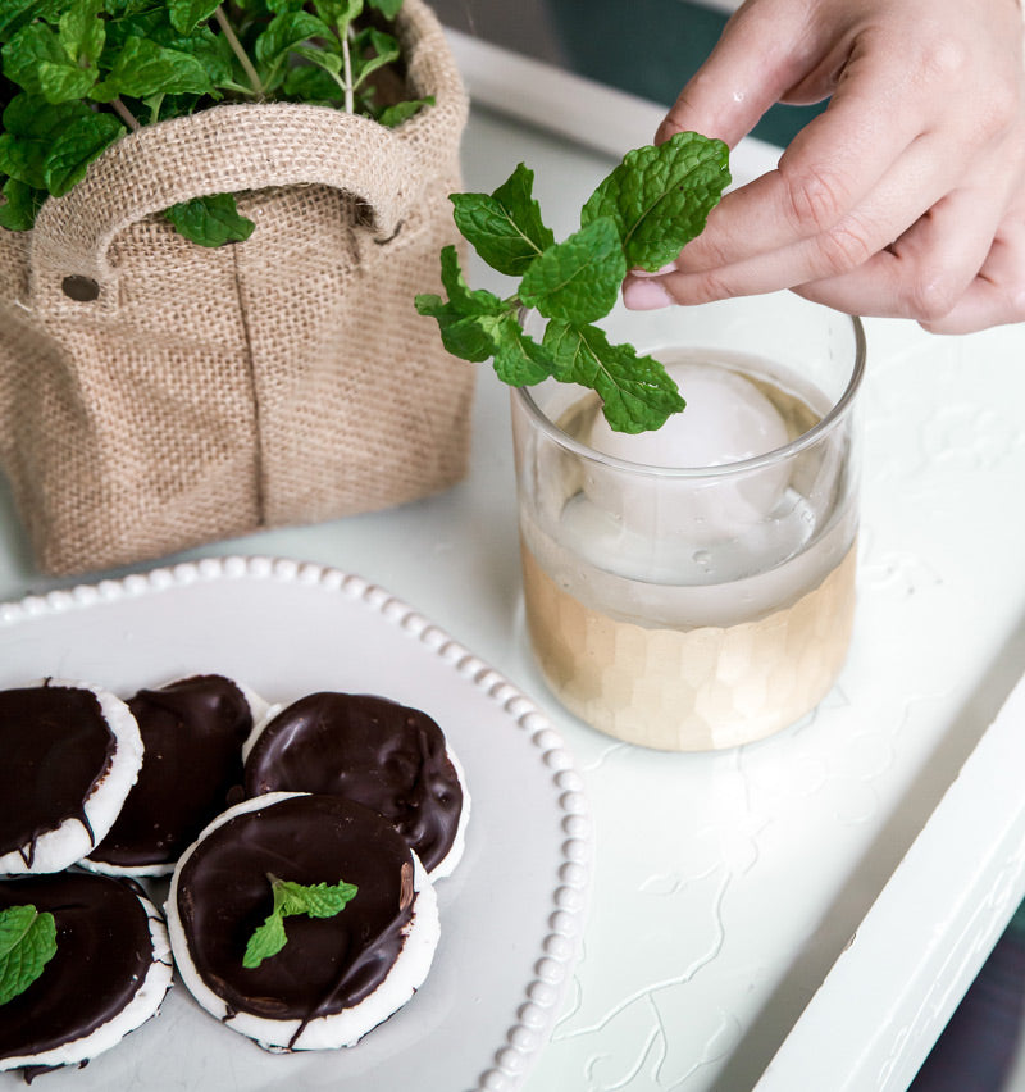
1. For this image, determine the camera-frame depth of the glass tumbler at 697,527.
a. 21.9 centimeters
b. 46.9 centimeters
b.
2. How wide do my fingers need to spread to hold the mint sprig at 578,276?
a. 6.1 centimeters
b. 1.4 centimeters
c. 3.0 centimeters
a.
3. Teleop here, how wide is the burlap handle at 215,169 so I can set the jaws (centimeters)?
1.9 centimeters
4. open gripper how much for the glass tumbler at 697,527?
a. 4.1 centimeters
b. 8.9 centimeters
b.
